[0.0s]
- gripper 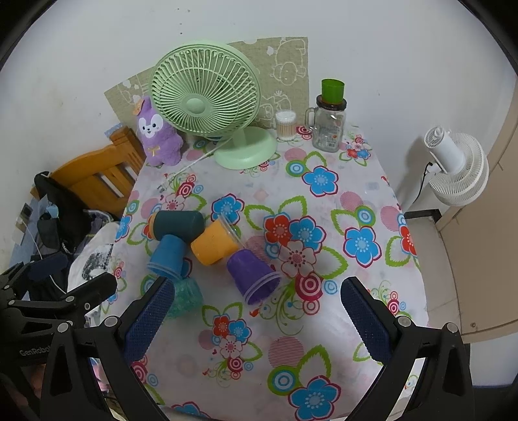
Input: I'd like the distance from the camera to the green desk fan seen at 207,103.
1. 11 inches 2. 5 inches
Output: 1
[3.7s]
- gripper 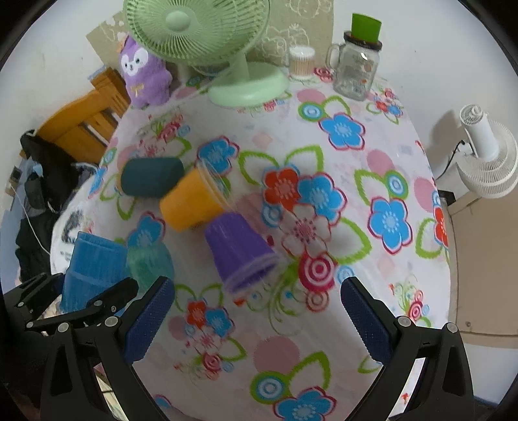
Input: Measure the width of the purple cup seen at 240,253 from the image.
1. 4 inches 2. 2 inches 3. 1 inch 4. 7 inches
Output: 2
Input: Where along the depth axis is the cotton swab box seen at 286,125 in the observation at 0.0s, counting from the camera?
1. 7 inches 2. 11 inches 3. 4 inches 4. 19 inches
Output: 4
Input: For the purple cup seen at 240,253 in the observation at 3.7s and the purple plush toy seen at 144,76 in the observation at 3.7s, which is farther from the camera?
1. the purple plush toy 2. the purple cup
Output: 1
